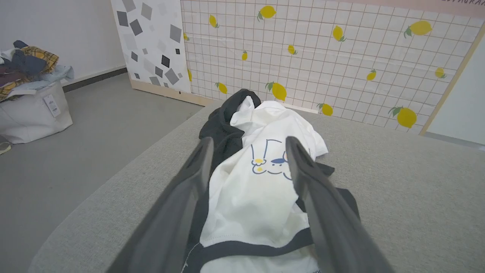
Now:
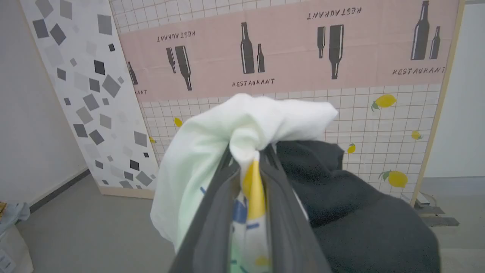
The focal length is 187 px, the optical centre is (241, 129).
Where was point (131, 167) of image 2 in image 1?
[162, 62]
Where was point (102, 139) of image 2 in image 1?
[141, 30]
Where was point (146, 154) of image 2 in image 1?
[177, 51]
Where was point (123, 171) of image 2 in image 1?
[154, 66]
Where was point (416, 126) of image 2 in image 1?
[443, 63]
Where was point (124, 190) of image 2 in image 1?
[152, 87]
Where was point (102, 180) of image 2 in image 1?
[134, 73]
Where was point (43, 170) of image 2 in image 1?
[85, 55]
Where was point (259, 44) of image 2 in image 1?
out of view
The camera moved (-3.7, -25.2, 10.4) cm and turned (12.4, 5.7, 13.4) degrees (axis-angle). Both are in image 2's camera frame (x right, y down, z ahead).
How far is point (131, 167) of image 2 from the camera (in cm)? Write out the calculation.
Match in image 1: (162, 62)
Lens distortion: small
Corrected for the turn = (162, 62) rotated by (-12.4, -5.7, -13.4) degrees = (134, 125)
Parallax in y = 125 − 167 = -42 px
Pixels from centre = 125 − 129 = -4 px
Depth = (focal length × move down − pixels from centre × move ahead) / parallax = (187 × (-25.2) − (-4) × 10.4) / (-42) = (-4712.4 − (-41.6)) / (-42) = -4670.8 / (-42) = 111.2 cm
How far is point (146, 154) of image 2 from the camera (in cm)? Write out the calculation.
Match in image 1: (177, 51)
Lens distortion: small
Corrected for the turn = (177, 51) rotated by (-12.4, -5.7, -13.4) degrees = (148, 111)
Parallax in y = 111 − 154 = -43 px
Pixels from centre = 111 − 129 = -18 px
Depth = (focal length × move down − pixels from centre × move ahead) / parallax = (187 × (-25.2) − (-18) × 10.4) / (-43) = (-4712.4 − (-187.2)) / (-43) = -4525.2 / (-43) = 105.2 cm
